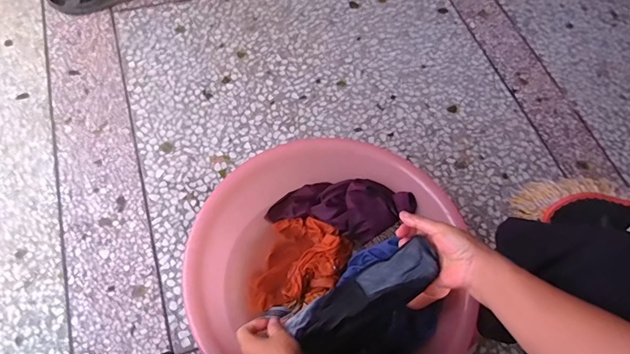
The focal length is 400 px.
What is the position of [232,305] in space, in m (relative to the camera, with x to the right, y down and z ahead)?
(-0.163, 0.255, 0.780)

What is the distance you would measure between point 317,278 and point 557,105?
853 mm

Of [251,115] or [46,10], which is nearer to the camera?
[251,115]

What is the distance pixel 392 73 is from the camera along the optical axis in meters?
1.153

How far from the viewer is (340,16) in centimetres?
126.2

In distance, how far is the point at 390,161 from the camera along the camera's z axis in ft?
2.629

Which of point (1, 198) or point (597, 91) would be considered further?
point (597, 91)

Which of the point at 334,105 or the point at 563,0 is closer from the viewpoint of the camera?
the point at 334,105

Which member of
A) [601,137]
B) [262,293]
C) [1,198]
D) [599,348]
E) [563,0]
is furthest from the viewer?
[563,0]

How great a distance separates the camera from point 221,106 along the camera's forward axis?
3.471 feet

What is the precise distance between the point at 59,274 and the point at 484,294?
81.4 cm

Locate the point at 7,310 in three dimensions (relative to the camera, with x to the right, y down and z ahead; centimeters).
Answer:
(-61.2, 26.6, 78.3)

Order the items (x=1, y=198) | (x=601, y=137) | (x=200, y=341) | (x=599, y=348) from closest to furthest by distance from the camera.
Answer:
(x=599, y=348) → (x=200, y=341) → (x=1, y=198) → (x=601, y=137)

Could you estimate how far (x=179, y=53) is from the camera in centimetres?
114.3

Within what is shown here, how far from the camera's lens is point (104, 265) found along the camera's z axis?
832 mm

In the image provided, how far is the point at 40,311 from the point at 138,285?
0.191 meters

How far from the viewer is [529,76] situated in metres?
1.182

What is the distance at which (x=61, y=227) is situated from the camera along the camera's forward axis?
0.872 m

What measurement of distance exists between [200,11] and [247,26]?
0.155m

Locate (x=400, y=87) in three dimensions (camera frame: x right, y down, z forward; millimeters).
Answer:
(237, -244, 1134)

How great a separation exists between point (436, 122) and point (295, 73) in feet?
1.332

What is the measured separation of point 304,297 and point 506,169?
0.618 m

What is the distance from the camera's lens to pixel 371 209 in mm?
803
